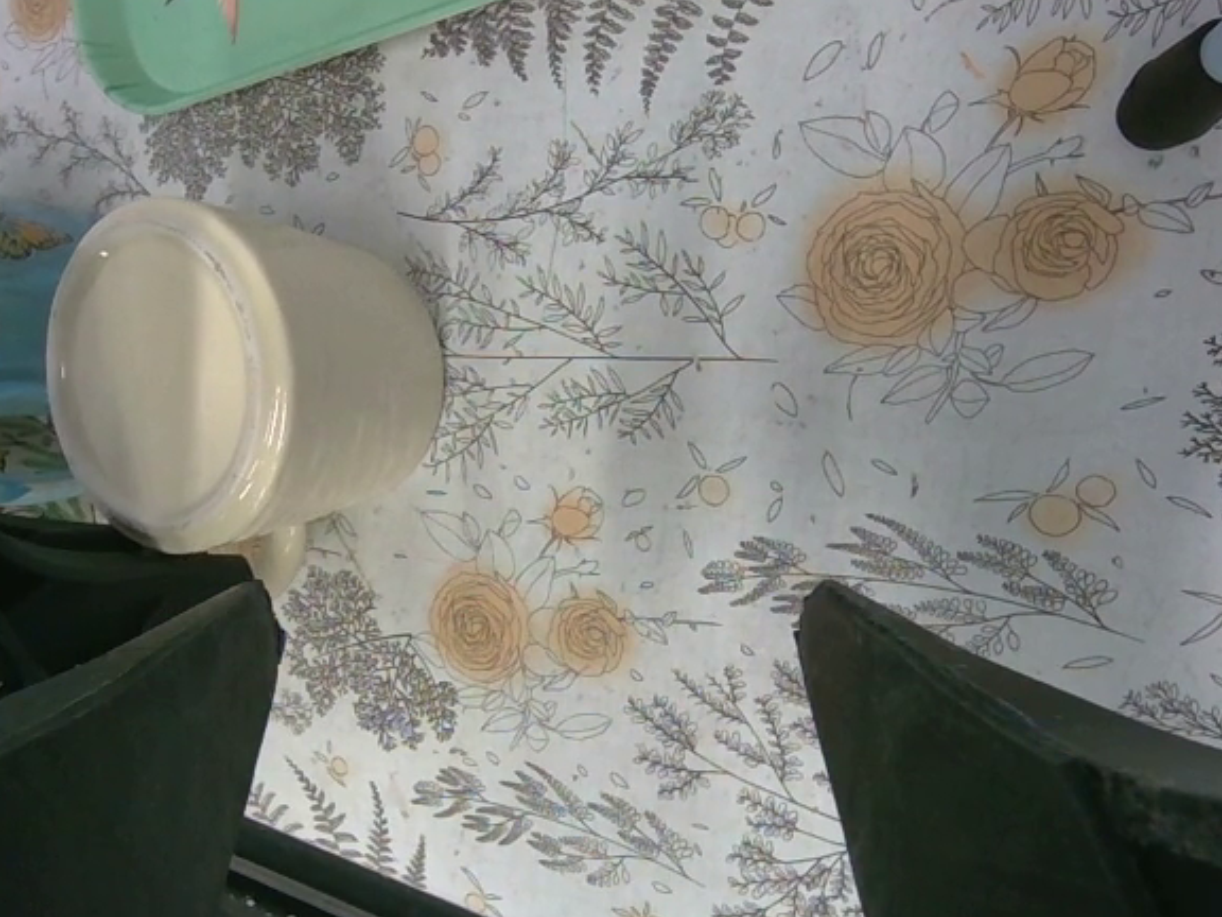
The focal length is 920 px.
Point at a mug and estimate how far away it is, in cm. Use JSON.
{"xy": [242, 359], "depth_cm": 24.4}
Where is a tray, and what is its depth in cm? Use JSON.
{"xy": [166, 58], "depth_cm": 35.0}
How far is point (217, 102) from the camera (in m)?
0.35
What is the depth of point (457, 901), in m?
0.34
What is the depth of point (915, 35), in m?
0.23
